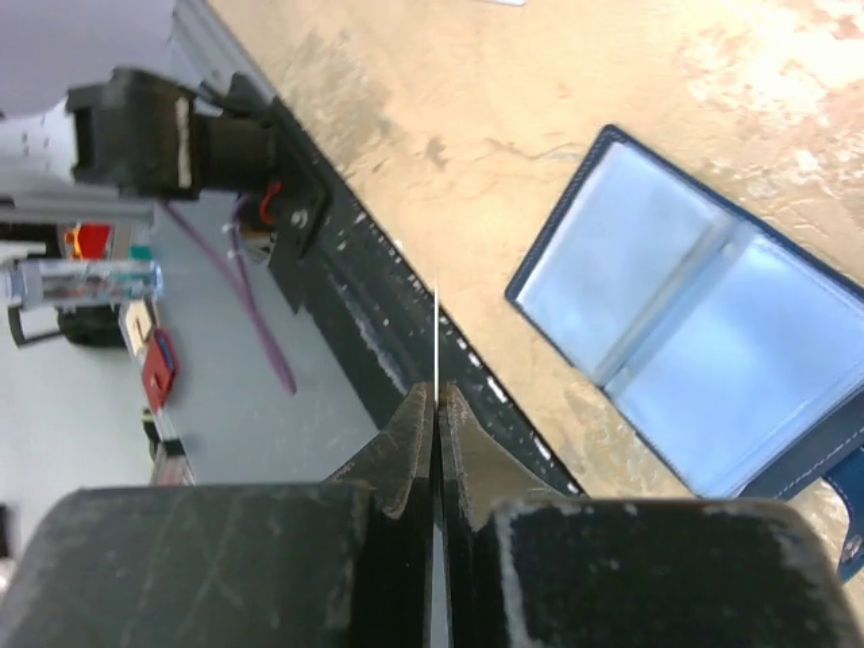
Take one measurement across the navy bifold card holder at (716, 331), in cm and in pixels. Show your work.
Physical span ≈ 10.1 cm
Edge pixels: (661, 456), (797, 244)
Apparent span = √((797 - 661)² + (456 - 244)²) = 252 px
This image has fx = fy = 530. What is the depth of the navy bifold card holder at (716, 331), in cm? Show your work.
Depth = focal length × physical span / apparent span = 530 × 10.1 / 252 = 21.2 cm
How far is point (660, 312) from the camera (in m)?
0.226
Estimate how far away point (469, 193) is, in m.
0.312
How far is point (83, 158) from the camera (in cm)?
36.6
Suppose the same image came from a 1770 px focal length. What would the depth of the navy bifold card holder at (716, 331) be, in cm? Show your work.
Depth = focal length × physical span / apparent span = 1770 × 10.1 / 252 = 70.9 cm
